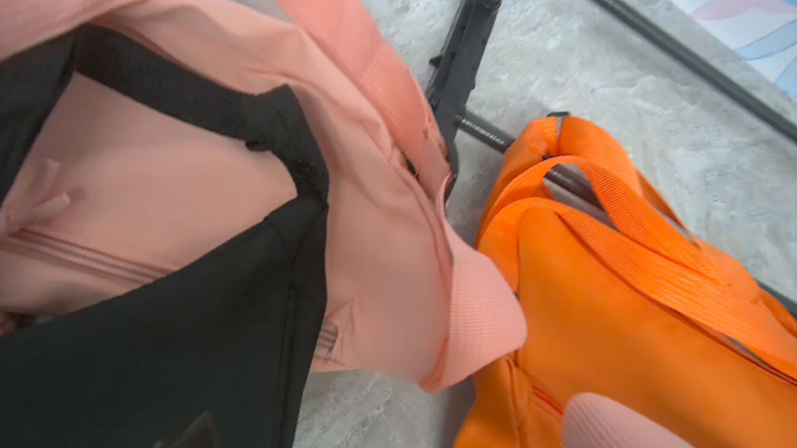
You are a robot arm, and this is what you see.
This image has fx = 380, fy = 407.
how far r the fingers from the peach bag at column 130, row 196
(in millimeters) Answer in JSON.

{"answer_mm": 154}

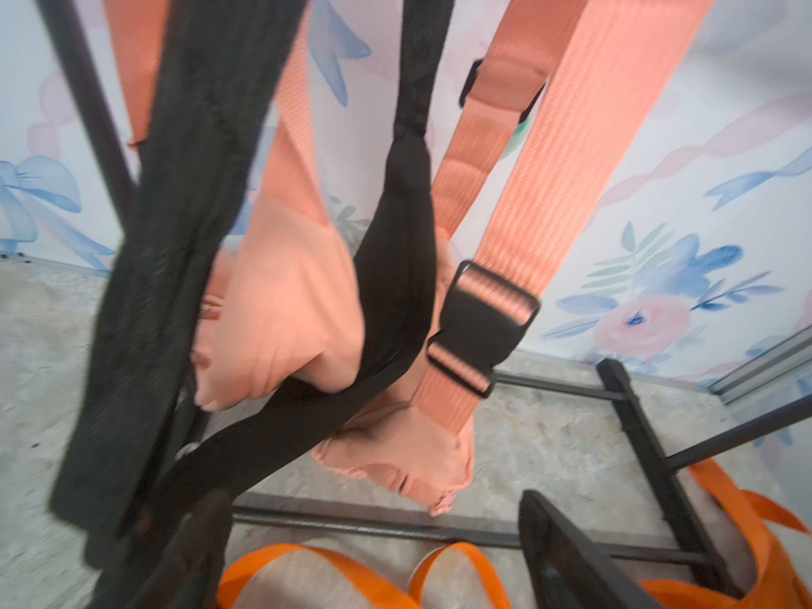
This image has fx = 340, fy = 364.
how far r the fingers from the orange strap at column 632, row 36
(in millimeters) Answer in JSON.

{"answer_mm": 160}

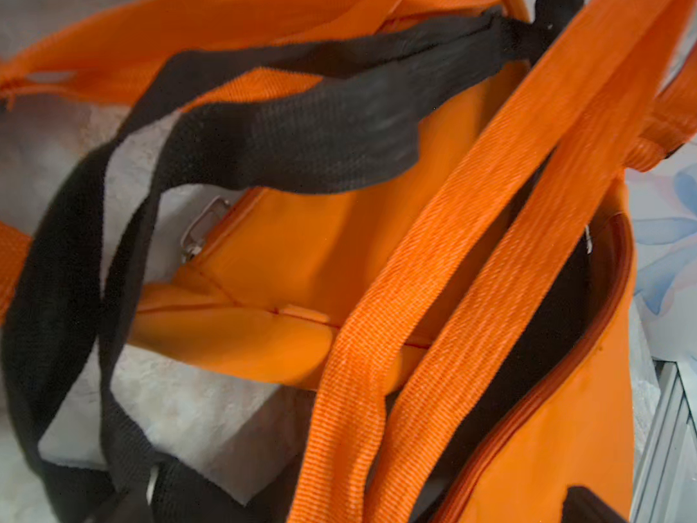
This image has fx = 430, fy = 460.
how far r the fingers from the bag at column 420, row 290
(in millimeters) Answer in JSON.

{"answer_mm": 65}

